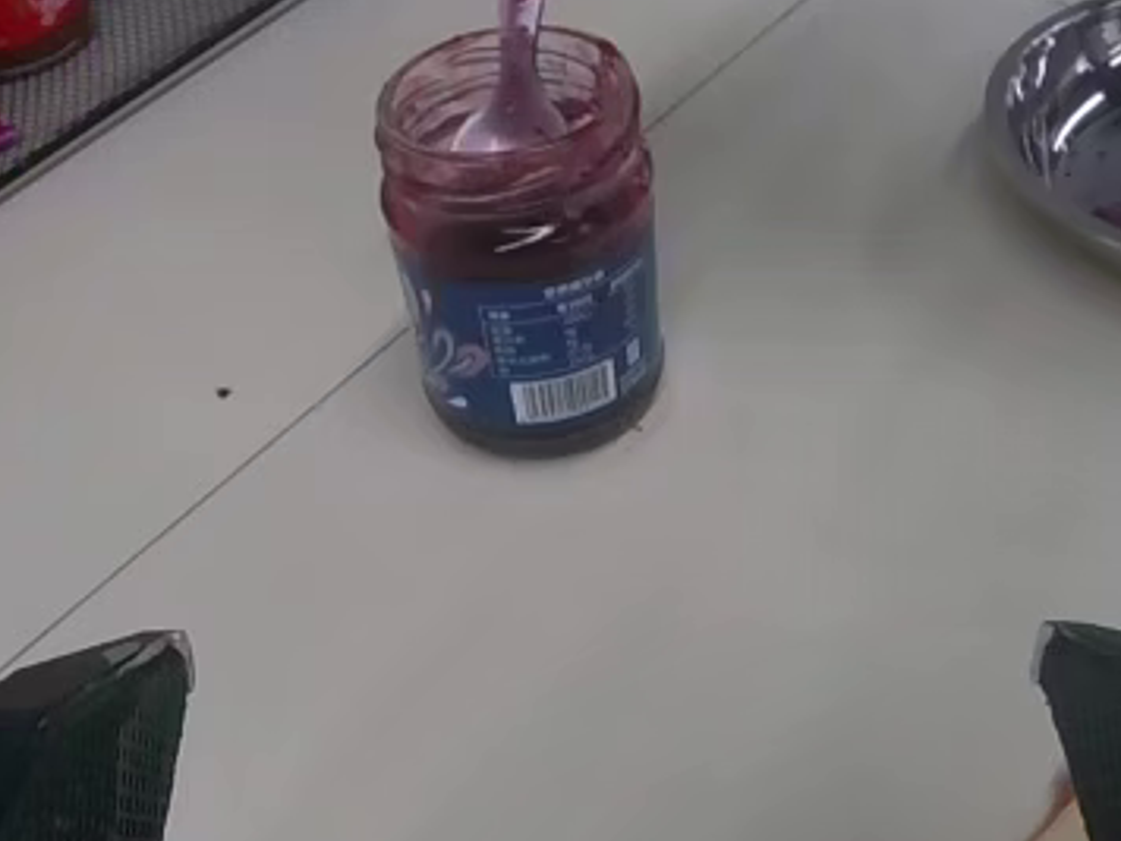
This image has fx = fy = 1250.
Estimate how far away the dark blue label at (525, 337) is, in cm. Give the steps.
Physical span ~ 5.2 cm
Edge pixels: (420, 347), (655, 326)
Apparent span = sqrt((655 - 420)**2 + (347 - 326)**2) = 236 px
Distance = focal length * physical span / apparent span = 1250 * 5.2 / 236 = 27.5 cm
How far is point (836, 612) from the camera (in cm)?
25.3
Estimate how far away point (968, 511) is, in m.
0.27
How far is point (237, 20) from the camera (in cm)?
44.1
